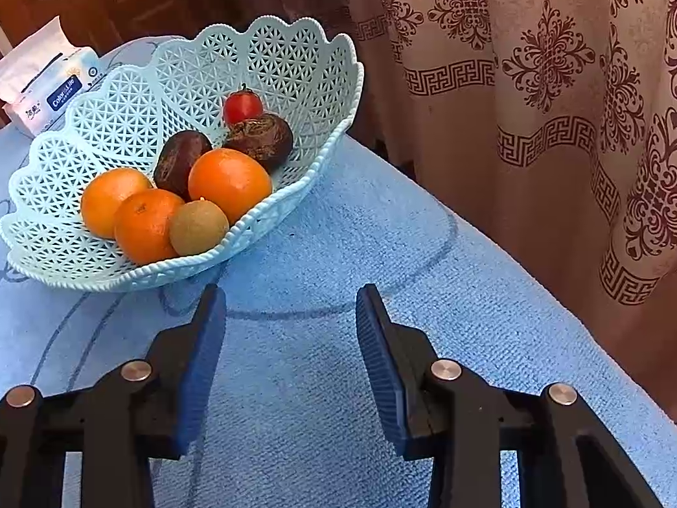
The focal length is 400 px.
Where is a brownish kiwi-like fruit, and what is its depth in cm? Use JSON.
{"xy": [264, 138], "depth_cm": 21.0}
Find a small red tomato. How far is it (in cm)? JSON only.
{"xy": [243, 105], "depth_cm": 23.8}
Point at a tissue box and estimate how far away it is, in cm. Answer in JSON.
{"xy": [63, 80], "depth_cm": 40.7}
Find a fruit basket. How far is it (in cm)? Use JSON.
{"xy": [308, 76], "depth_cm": 23.4}
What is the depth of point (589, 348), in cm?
10.5
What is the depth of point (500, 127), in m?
0.454
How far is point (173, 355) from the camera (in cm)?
8.5
